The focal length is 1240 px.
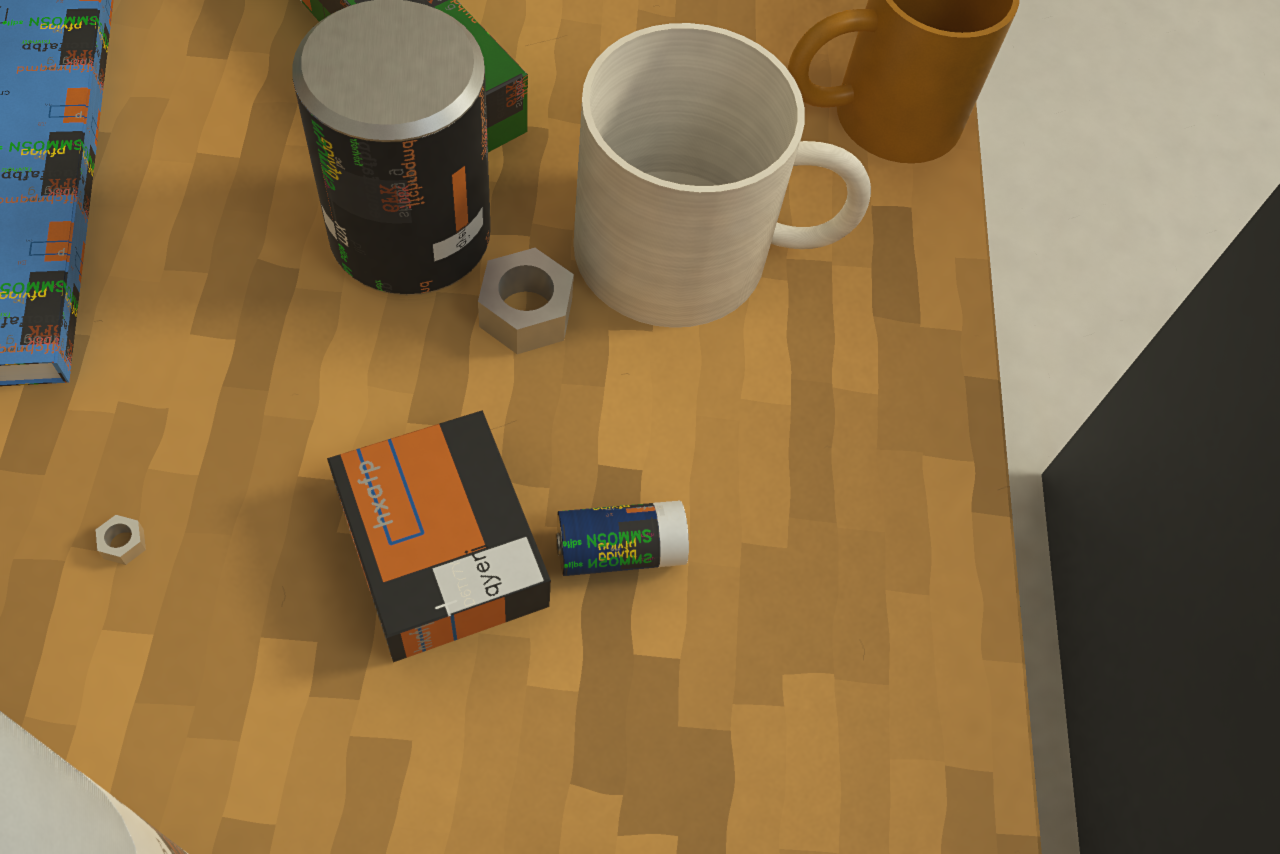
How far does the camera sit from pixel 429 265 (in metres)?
0.540

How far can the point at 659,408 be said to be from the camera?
54.3 cm

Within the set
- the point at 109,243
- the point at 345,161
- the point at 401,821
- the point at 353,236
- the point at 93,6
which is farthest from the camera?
the point at 93,6

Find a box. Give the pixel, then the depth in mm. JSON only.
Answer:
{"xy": [440, 534], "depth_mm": 474}

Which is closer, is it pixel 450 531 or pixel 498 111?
pixel 450 531

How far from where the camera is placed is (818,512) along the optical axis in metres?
0.525

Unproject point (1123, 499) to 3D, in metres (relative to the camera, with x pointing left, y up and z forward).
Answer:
(-0.430, -0.064, 1.103)

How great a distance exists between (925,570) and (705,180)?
8.54 inches

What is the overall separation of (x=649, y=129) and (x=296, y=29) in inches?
7.86

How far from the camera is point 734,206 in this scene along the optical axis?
49.3 cm

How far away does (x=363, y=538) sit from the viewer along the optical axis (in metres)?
0.471

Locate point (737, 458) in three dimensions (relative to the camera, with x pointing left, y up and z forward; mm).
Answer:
(-42, -14, 535)

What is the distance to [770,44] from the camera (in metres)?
0.655

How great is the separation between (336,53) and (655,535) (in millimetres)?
224

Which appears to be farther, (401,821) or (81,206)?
(81,206)

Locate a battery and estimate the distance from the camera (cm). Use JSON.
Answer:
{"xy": [622, 538], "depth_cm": 48.5}

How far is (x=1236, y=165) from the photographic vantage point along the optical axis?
5.065 feet

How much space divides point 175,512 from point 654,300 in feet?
0.718

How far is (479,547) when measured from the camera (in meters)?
0.473
